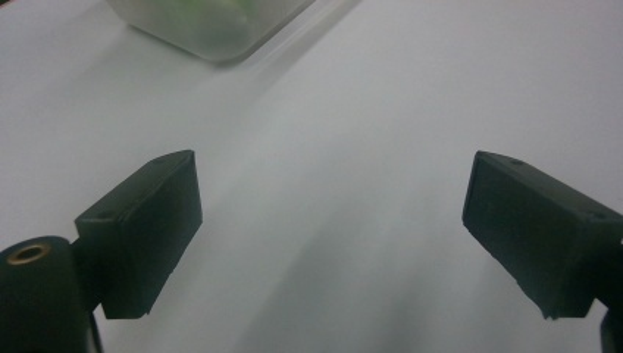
Check: the tub at (213, 30) nearer than 400 mm to camera?
Answer: yes
What's the camera depth reading for point (282, 115)? Tell me briefly.
Answer: Point (282, 115) is at a depth of 180 mm.
what depth is point (141, 113) at
Tell me briefly.
Answer: The camera sees point (141, 113) at a depth of 193 mm.
What's the depth of point (269, 199) in this frame? Tell me briefly.
Answer: Point (269, 199) is at a depth of 151 mm.
Please tell me the depth of point (591, 333) as seen from the camera. Tell me briefly.
Answer: The scene depth at point (591, 333) is 107 mm.
